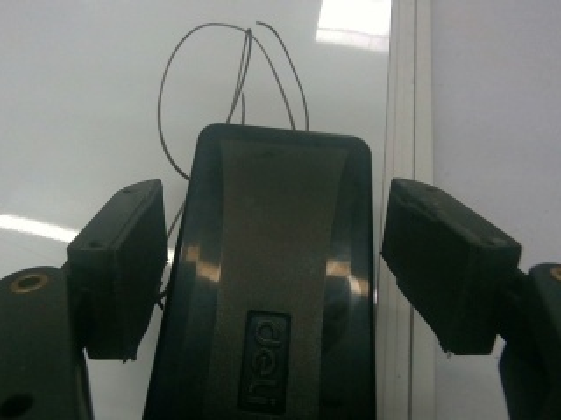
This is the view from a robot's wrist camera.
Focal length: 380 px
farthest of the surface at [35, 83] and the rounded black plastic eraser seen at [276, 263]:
surface at [35, 83]
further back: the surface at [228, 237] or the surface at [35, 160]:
surface at [35, 160]
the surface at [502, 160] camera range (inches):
6.4
